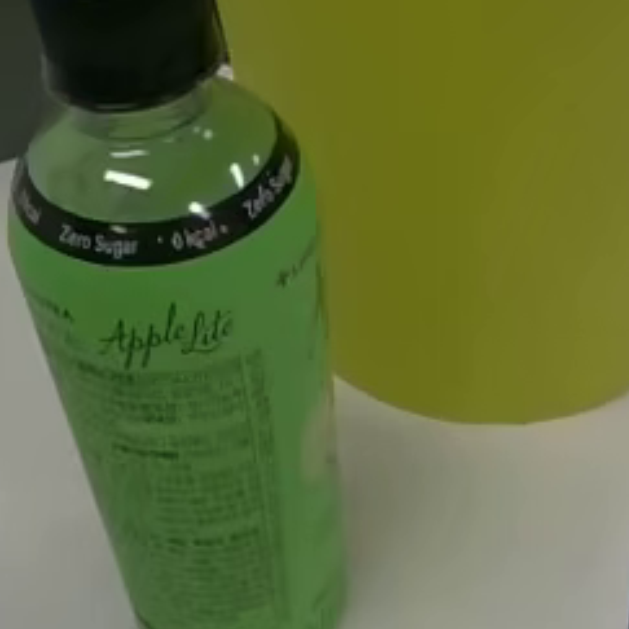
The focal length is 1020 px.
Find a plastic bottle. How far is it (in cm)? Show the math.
Position in the image: (182, 324)
Endpoints: (45, 350), (320, 258)
Size in pixels = √((320 − 45)² + (350 − 258)²) = 290 px
Actual size ≈ 5.8 cm
Distance from the camera = focal length × actual size / size in pixels = 1020 × 5.8 / 290 = 20.4 cm
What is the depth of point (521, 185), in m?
0.270
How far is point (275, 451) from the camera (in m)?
0.222
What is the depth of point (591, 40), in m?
0.235
